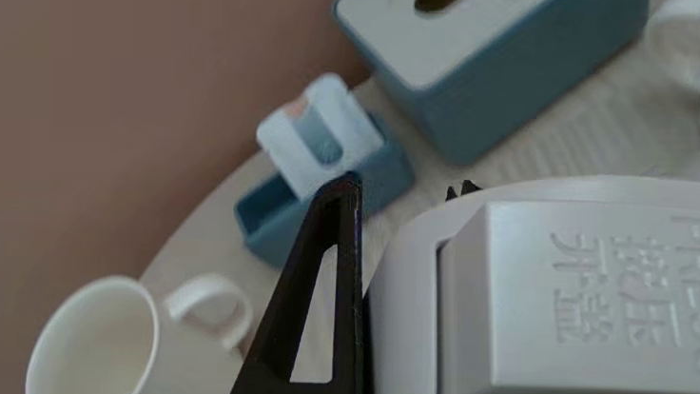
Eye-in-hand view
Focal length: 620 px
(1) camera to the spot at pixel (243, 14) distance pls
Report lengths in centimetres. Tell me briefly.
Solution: From where the picture was taken, the spot at pixel (243, 14) is about 42.8 cm away.
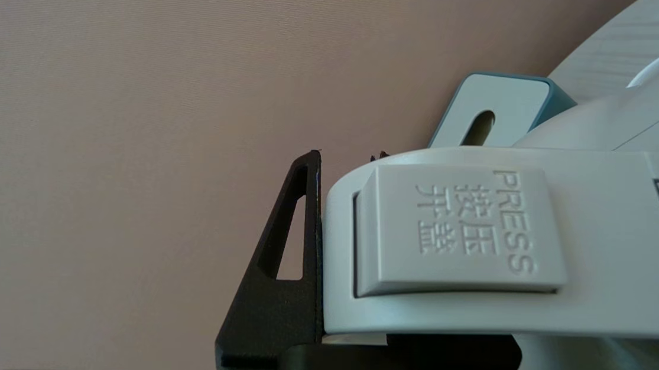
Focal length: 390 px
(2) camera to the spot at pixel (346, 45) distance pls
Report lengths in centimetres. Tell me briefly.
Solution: From where the picture was taken, the spot at pixel (346, 45) is about 38.5 cm away.
